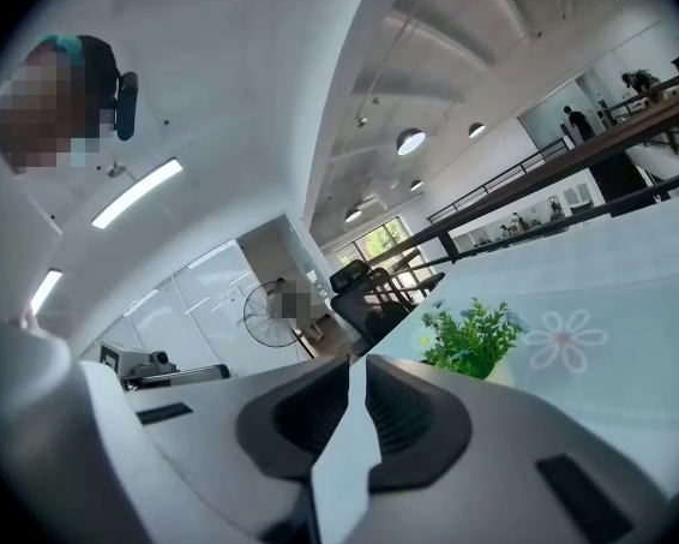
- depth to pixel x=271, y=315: 2.4 m
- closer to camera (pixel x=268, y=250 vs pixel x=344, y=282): pixel x=344, y=282
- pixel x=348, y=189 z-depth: 5.3 m
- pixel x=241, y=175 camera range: 2.7 m
